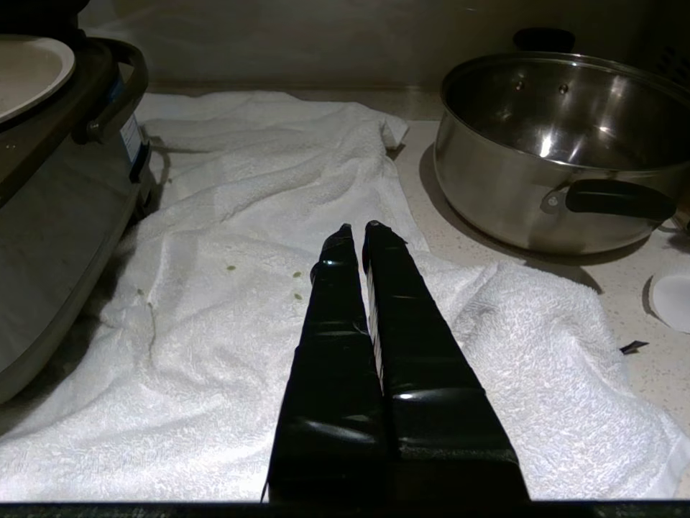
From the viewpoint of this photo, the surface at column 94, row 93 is 0.344 m away.
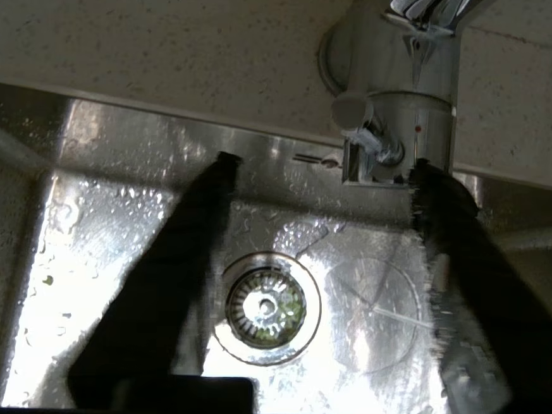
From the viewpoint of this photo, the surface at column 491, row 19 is 0.252 m away.
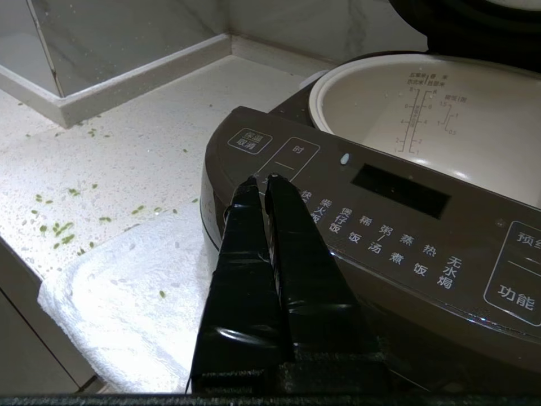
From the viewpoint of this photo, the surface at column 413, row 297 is 0.140 m away.
